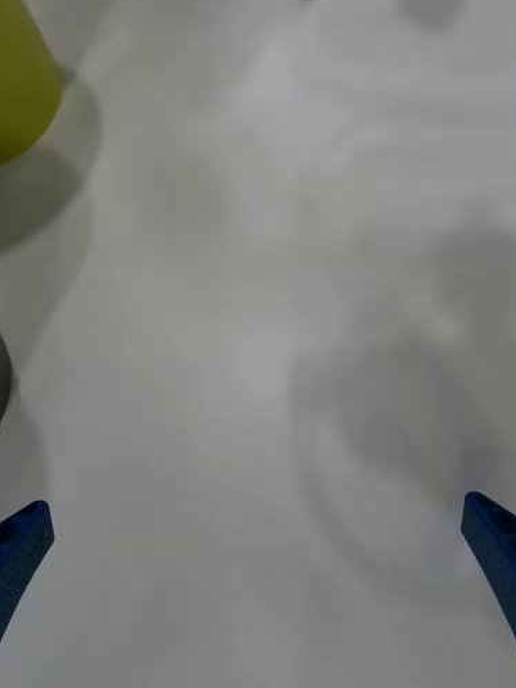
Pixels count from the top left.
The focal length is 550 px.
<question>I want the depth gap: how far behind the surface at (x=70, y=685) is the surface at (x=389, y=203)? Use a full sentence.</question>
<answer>The additional distance from the camera to the surface at (x=389, y=203), beyond the surface at (x=70, y=685), is 8.1 centimetres.</answer>
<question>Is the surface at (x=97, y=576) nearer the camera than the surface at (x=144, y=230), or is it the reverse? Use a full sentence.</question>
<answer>In this photo, of the surface at (x=97, y=576) and the surface at (x=144, y=230), the one closer to the camera is the surface at (x=97, y=576).</answer>
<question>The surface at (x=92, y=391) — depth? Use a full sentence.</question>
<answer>From the lens, the surface at (x=92, y=391) is about 40.3 centimetres away.</answer>
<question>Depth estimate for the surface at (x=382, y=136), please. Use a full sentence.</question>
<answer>Along the camera's viewing axis, the surface at (x=382, y=136) is 43.7 centimetres out.</answer>
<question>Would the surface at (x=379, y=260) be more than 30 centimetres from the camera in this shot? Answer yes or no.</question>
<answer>yes</answer>
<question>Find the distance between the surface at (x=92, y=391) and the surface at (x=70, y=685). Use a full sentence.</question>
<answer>The estimated distance from the surface at (x=70, y=685) to the surface at (x=92, y=391) is 19.2 centimetres.</answer>
